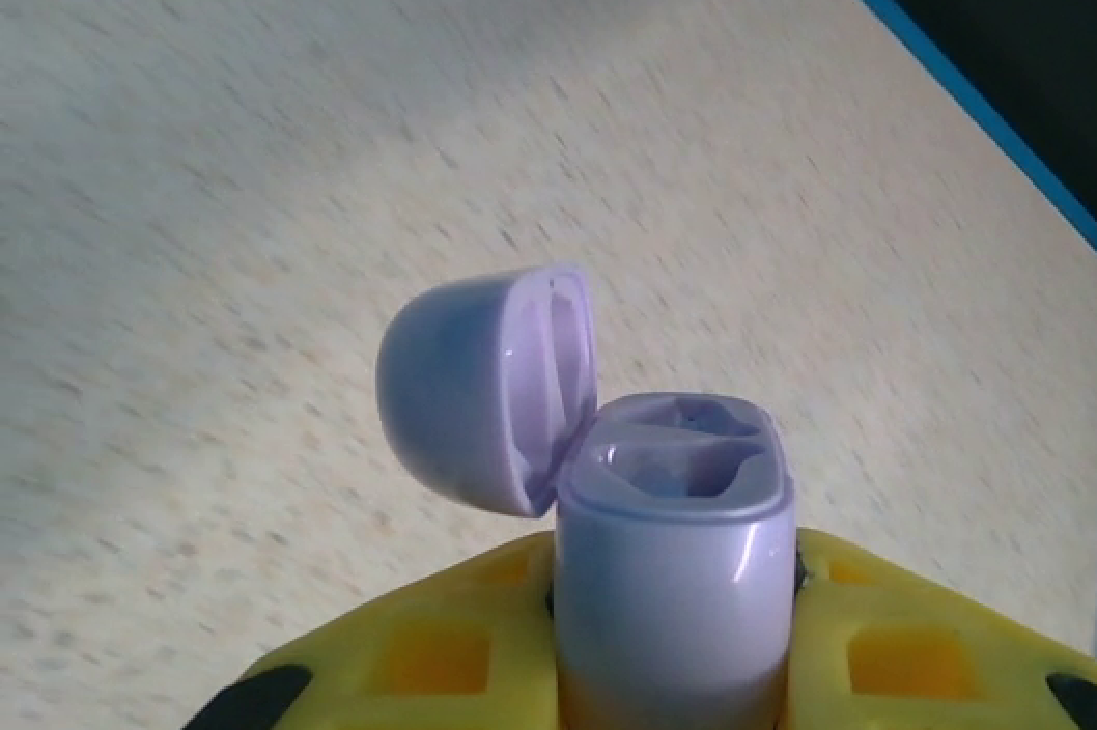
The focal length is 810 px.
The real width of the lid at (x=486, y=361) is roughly 2.4 centimeters.
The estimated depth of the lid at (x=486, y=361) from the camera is 7.9 centimeters.
